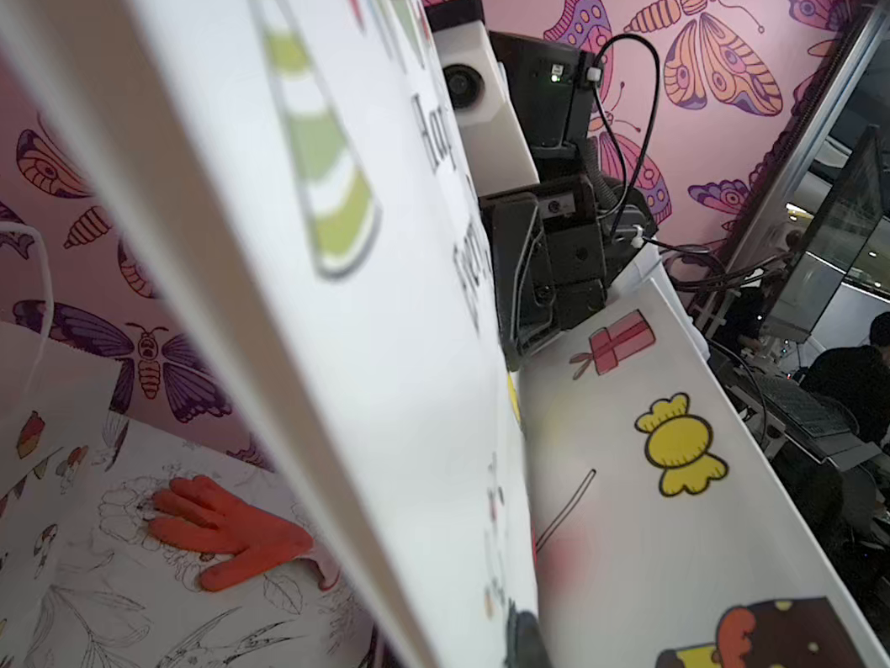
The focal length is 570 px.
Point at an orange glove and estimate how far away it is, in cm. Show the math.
Location: (214, 523)
Edges: (217, 590), (260, 510)
Size in the image = sqrt((260 - 217)**2 + (590 - 510)**2) = 91 px
Physical size ~ 9.8 cm
Depth = focal length * physical size / size in the image = 570 * 9.8 / 91 = 61.4 cm
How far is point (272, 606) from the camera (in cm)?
58.7
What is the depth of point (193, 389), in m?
0.764
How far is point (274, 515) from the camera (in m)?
0.695
